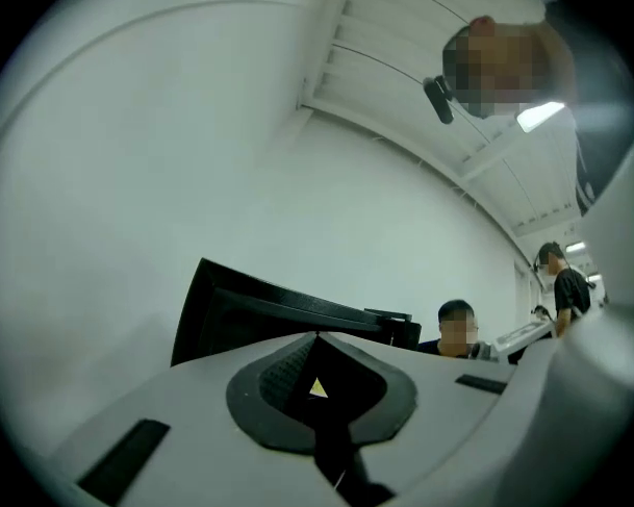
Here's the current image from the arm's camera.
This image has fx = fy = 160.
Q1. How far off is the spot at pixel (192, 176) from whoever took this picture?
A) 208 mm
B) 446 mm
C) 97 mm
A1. B) 446 mm

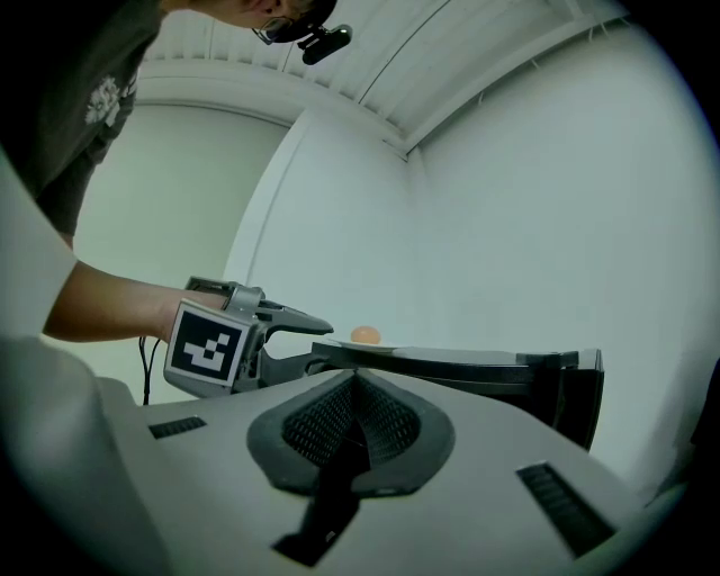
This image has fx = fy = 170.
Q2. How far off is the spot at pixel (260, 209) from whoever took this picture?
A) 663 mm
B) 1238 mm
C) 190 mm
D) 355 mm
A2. A) 663 mm

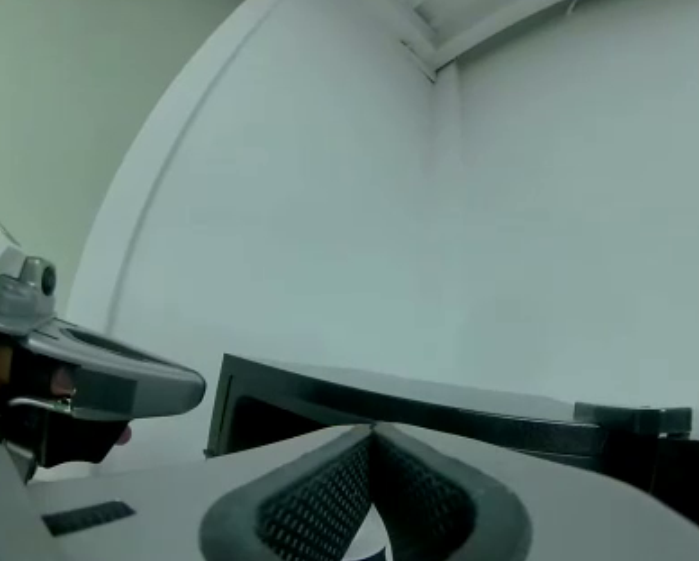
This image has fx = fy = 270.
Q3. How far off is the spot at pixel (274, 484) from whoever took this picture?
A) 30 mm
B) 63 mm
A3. B) 63 mm

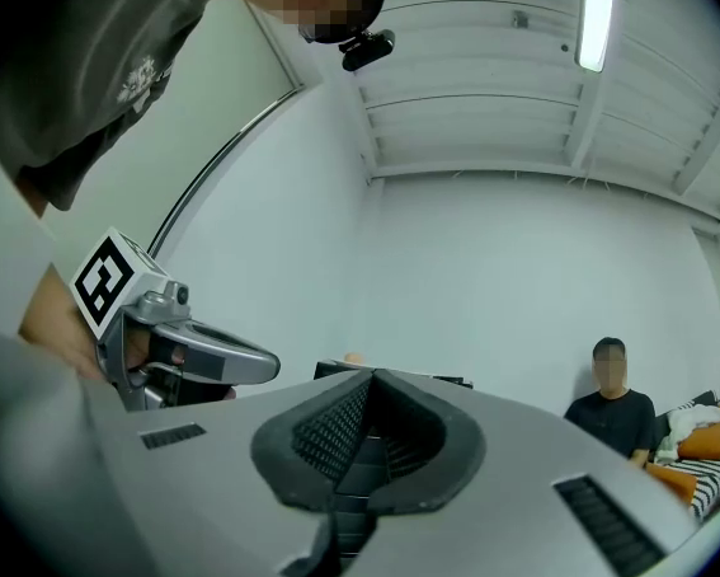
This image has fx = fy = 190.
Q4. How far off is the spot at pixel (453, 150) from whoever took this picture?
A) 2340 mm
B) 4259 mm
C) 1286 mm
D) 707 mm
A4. C) 1286 mm

